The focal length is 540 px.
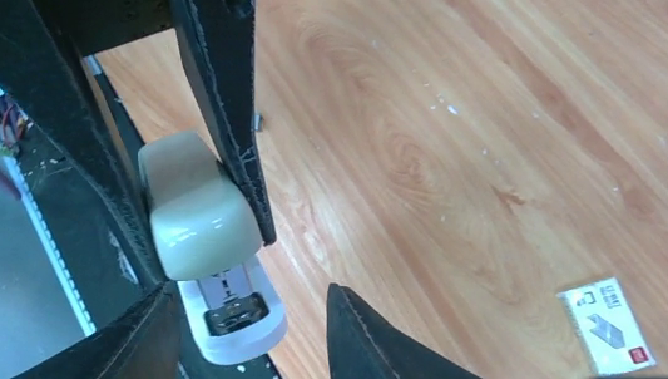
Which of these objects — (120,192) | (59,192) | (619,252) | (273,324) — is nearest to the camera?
(120,192)

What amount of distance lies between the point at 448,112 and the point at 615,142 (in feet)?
0.351

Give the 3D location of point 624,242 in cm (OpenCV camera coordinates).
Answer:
(18.1, 3.5, 36.7)

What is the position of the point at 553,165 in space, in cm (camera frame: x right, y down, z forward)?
(14.4, -1.5, 38.5)

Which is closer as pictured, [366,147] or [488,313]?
[488,313]

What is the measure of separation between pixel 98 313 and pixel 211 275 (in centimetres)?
33.4

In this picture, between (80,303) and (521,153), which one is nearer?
(521,153)

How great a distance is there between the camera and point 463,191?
393 mm

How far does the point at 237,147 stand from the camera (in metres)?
0.145

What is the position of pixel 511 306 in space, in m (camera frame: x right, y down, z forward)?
(0.116, 0.078, 0.371)

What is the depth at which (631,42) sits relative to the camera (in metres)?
0.393

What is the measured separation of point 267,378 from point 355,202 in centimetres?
14.6

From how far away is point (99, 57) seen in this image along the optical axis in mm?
484

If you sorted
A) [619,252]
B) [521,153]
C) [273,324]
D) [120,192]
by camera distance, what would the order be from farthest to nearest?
[521,153], [619,252], [273,324], [120,192]

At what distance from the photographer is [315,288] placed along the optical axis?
39.9cm

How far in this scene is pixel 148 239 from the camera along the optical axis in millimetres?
148

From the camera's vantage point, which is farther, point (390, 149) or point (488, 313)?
point (390, 149)

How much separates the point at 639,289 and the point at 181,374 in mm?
319

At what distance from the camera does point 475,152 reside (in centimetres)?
39.7

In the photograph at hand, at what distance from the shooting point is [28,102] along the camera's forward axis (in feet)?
0.375

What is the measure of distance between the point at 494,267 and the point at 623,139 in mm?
115

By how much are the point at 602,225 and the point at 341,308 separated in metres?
0.303

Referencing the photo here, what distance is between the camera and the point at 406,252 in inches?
15.43
